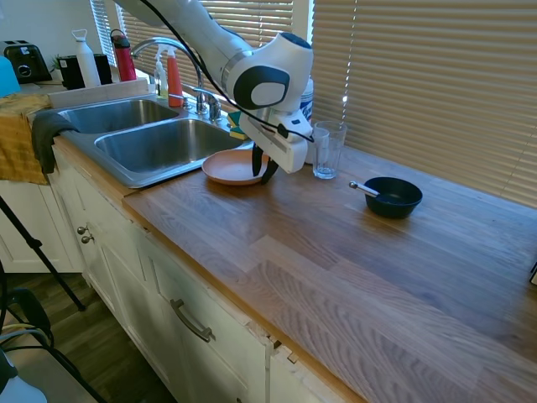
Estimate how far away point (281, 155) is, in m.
0.71
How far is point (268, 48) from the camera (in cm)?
57.4
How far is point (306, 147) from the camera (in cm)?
69.2
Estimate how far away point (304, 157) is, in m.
0.70
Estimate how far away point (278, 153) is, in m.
0.72
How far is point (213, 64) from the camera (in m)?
0.60
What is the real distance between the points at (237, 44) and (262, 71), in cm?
8.8
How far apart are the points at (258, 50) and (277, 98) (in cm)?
8.6
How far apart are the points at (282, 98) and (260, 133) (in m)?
0.15
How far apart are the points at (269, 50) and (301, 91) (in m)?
0.10
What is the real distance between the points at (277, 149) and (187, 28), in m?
0.29
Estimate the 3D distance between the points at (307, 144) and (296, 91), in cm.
11.3
